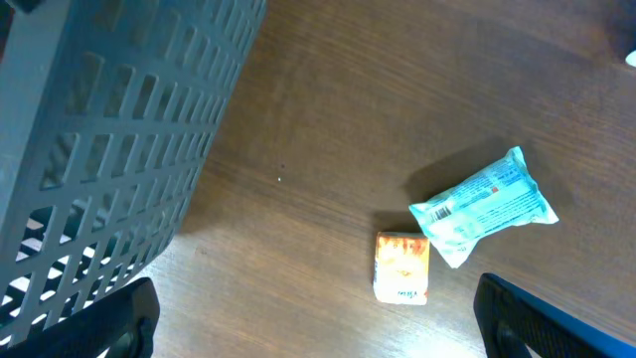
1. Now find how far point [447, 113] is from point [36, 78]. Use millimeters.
340
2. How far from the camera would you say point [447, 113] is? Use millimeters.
350
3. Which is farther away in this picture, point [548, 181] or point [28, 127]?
point [548, 181]
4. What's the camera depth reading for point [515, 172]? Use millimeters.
316
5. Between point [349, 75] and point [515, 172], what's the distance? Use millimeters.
197
